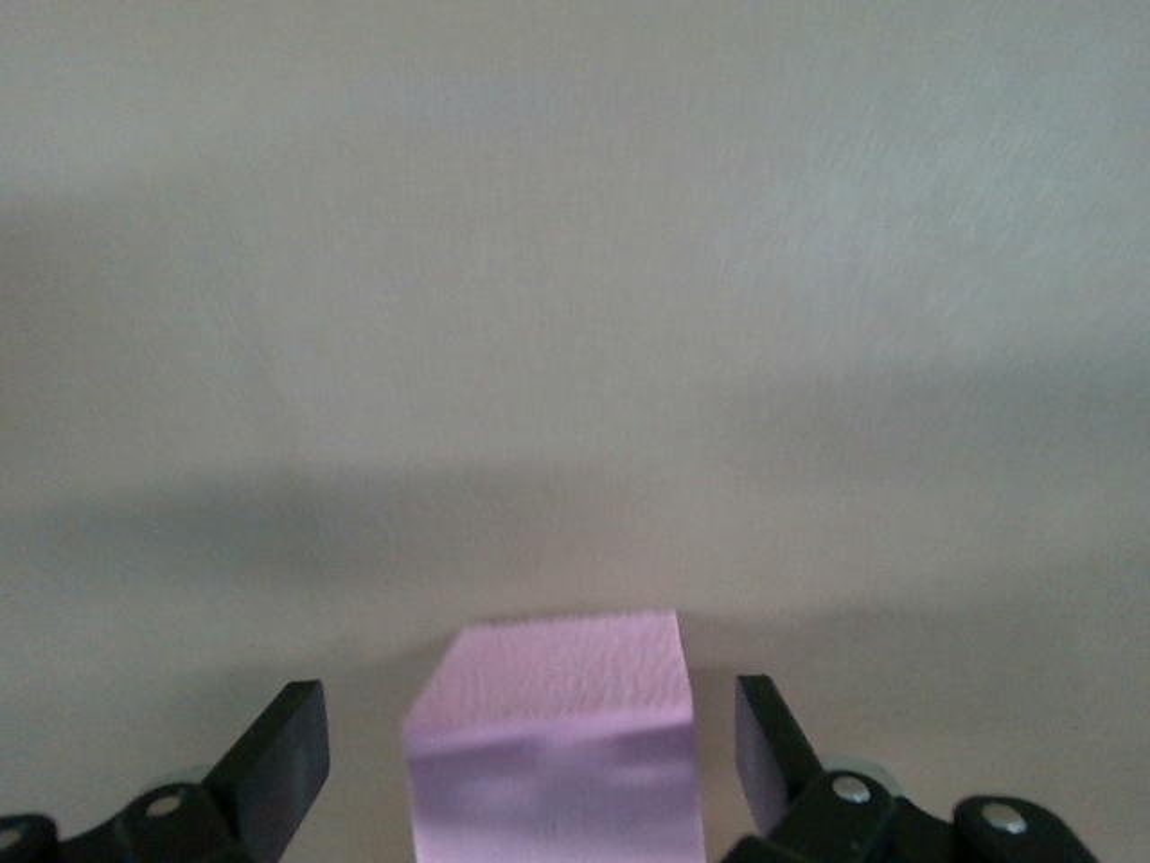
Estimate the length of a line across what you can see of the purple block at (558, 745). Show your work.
Physical size ≈ 5.8 cm
Endpoints: (406, 757), (695, 735)
Apparent size = √((695 − 406)² + (757 − 735)²) = 290 px
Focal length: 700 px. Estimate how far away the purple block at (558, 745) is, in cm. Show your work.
Depth = focal length × physical size ÷ apparent size = 700 × 5.8 ÷ 290 = 14.0 cm
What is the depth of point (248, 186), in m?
0.191
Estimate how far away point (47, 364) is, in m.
0.200
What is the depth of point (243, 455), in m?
0.198
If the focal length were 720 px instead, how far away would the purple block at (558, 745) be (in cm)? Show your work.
Depth = focal length × physical size ÷ apparent size = 720 × 5.8 ÷ 290 = 14.4 cm
